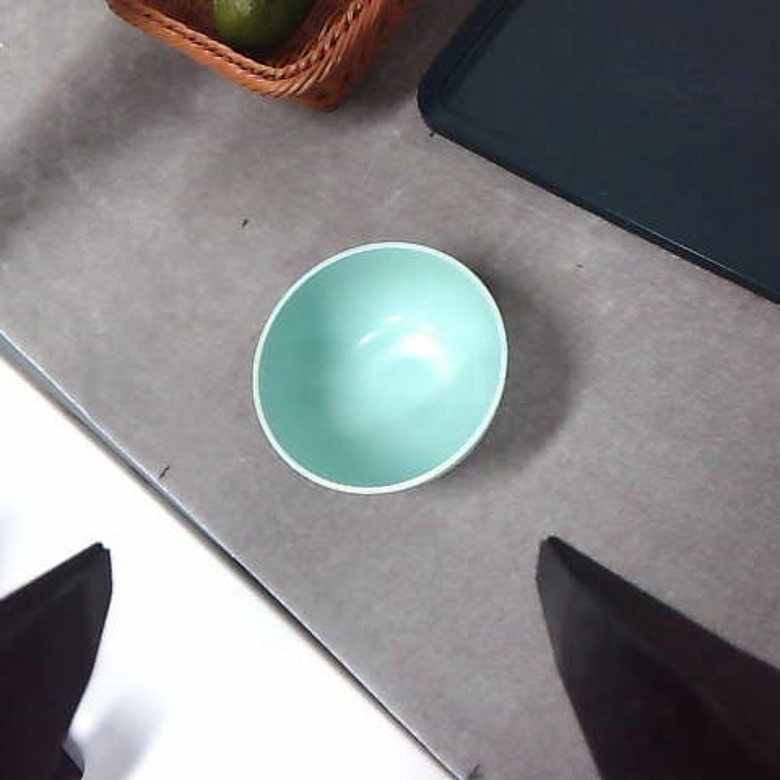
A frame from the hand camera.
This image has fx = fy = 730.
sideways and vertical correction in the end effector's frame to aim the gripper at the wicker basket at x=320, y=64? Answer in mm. 2 millimetres to the left; 91 millimetres up
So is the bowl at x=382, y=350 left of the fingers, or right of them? right
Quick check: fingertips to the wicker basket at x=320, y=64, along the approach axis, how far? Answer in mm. 321 millimetres
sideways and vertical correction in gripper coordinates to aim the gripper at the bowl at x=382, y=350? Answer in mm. 31 millimetres to the right; 51 millimetres down
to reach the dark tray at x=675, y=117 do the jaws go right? yes
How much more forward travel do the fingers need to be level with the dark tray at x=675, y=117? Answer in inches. 11.6 inches
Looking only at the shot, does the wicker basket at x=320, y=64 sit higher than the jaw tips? yes
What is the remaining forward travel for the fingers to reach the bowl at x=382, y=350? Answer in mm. 268 millimetres
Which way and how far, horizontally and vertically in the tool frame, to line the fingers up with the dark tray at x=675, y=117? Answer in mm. 177 millimetres to the right; 65 millimetres up
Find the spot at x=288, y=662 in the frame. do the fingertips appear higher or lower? higher
